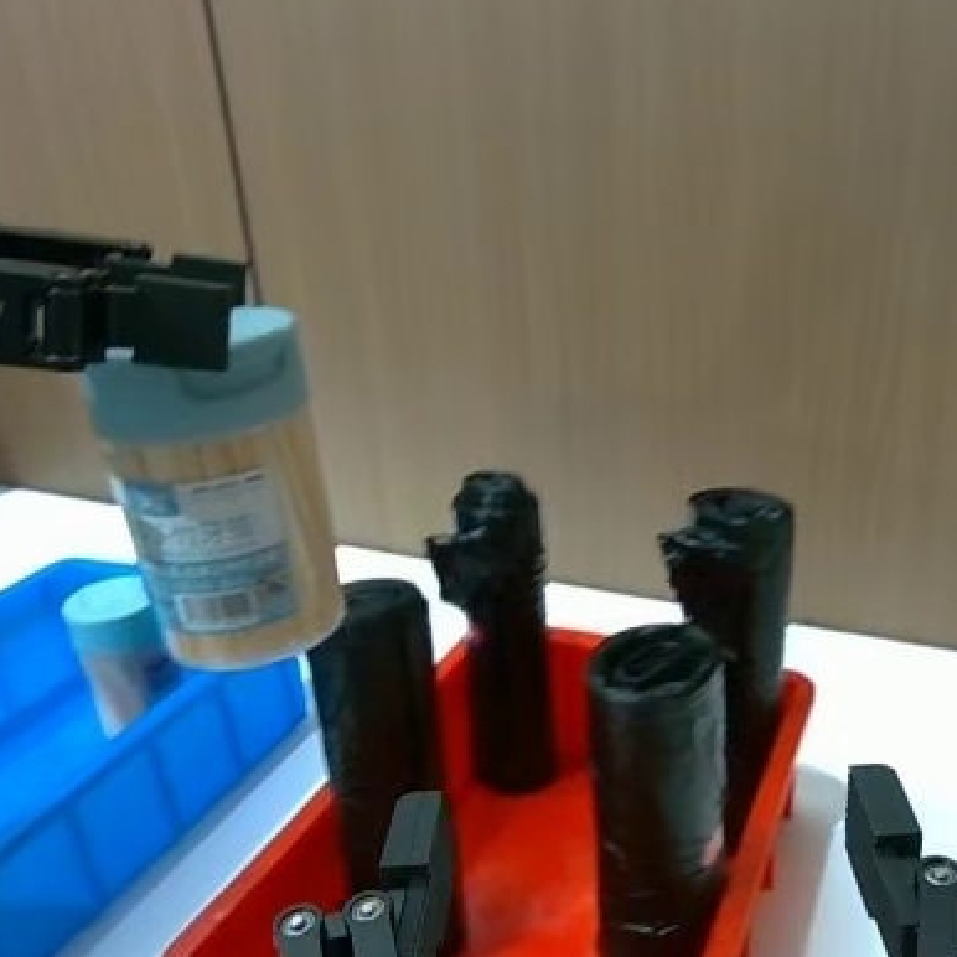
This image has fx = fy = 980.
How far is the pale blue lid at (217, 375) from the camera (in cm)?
20.9
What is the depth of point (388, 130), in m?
0.609
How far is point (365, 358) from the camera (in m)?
0.682
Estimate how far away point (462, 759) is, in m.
0.479
